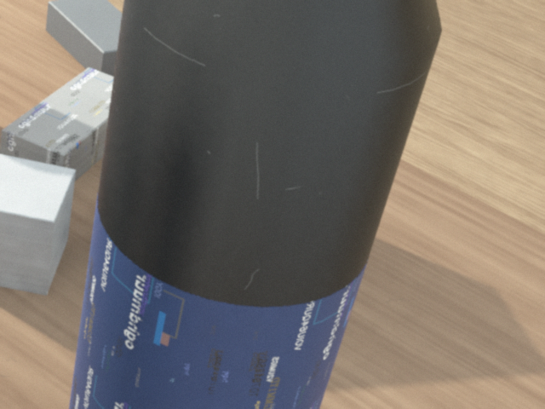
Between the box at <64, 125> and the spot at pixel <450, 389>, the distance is 257 mm.
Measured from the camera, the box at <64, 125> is 591 mm away.
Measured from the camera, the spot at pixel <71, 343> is 492 mm away.
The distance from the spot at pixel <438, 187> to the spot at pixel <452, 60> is 2295 mm.
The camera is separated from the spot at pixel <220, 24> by 255 mm.
